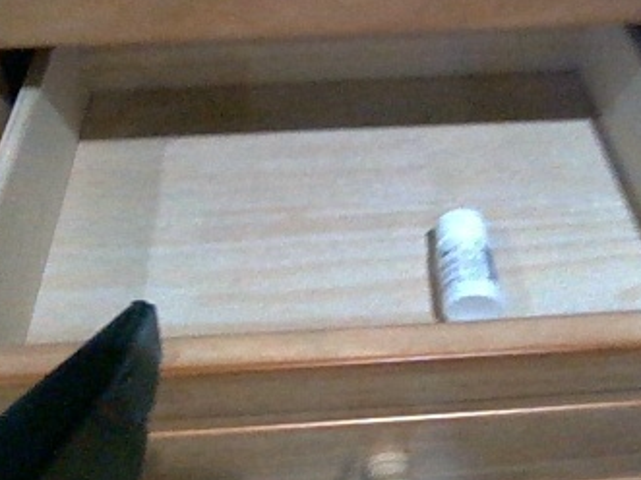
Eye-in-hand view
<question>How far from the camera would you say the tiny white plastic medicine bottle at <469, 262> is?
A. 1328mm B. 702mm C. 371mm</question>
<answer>C</answer>
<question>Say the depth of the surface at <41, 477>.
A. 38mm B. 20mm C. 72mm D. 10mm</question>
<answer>C</answer>
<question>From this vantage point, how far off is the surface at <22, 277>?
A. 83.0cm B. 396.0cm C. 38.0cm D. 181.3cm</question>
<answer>C</answer>
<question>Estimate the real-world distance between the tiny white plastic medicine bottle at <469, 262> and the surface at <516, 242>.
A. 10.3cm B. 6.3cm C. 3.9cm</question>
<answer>B</answer>
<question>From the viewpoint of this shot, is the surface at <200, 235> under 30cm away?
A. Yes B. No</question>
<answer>B</answer>
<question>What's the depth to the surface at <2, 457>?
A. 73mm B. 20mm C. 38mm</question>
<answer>A</answer>
